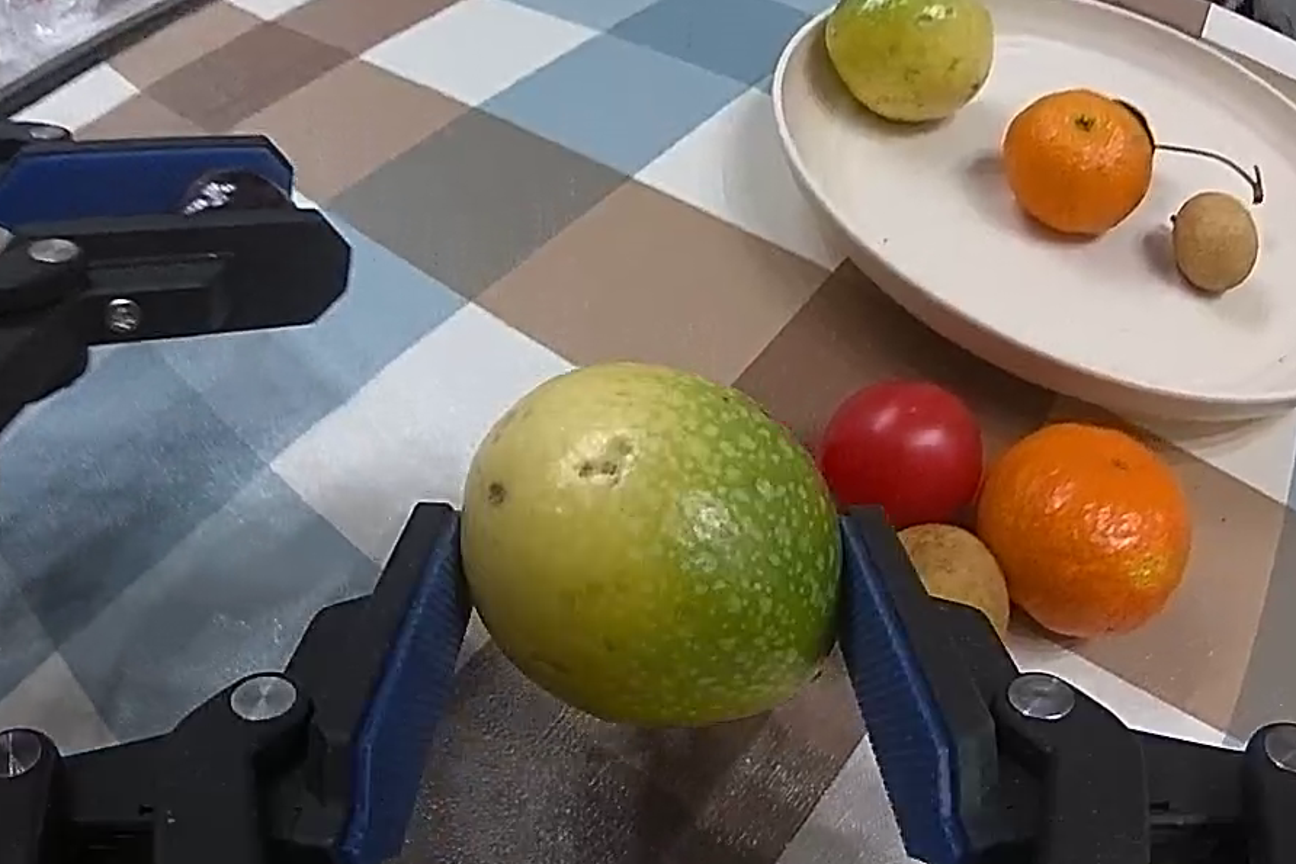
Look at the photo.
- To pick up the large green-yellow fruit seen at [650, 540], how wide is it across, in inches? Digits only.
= 1.8
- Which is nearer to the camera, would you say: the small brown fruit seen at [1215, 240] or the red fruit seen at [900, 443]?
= red fruit
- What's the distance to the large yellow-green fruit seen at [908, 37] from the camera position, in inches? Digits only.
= 9.3
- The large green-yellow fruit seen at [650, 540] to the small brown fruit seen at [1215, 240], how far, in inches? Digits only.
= 7.5
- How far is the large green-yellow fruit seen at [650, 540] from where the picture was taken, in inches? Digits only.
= 3.8
